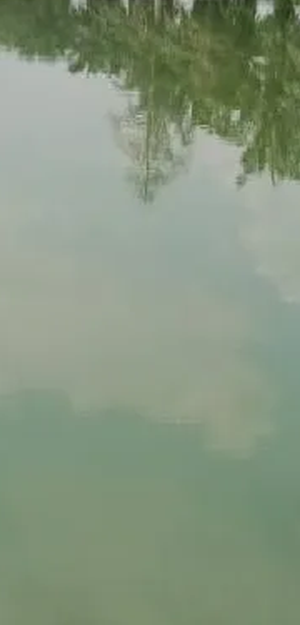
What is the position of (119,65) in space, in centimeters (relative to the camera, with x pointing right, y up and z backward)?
(-39, 312, -1511)

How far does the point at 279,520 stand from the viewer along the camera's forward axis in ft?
13.1

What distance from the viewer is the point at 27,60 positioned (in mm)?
15367

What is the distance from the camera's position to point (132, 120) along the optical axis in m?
11.2

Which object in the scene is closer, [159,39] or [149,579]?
[149,579]

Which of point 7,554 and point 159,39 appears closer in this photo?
point 7,554

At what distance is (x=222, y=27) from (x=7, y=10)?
14.4ft

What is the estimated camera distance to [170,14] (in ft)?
75.1

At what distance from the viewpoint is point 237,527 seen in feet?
12.8

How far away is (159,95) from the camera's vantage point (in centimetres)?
1272

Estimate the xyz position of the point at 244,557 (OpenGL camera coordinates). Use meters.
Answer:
(0.29, -0.76, -3.74)

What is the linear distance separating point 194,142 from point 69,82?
3796 mm

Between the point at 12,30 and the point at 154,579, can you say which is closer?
the point at 154,579

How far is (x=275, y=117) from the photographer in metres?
11.6

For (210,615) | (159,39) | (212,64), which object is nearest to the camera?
(210,615)

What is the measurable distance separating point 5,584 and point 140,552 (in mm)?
453

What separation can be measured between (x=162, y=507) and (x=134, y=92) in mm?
9396

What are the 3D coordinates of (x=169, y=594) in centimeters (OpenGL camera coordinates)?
(6, -82, -354)

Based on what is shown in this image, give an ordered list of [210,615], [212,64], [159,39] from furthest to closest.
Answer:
[159,39], [212,64], [210,615]

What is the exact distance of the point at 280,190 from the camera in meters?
8.64

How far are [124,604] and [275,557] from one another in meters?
0.55

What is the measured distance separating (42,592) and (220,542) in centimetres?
63

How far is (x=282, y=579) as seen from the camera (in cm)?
365
